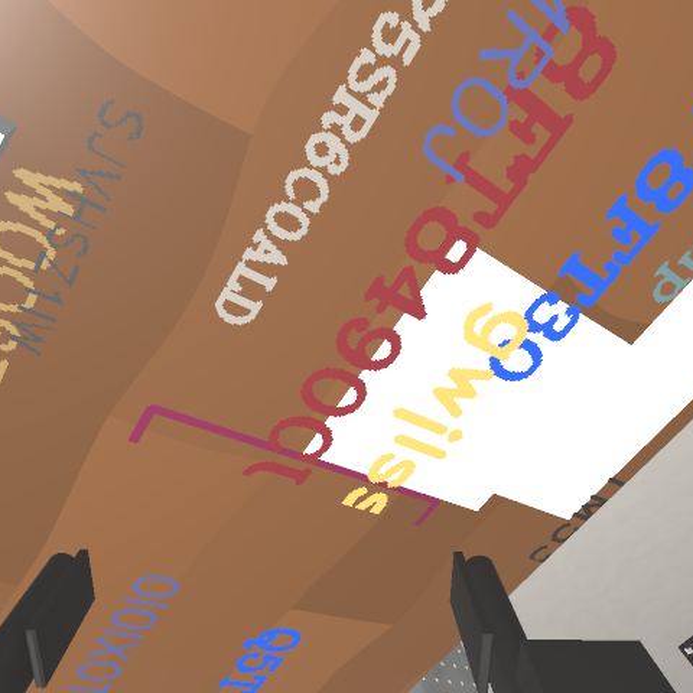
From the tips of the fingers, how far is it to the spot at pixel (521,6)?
about 14.4 cm
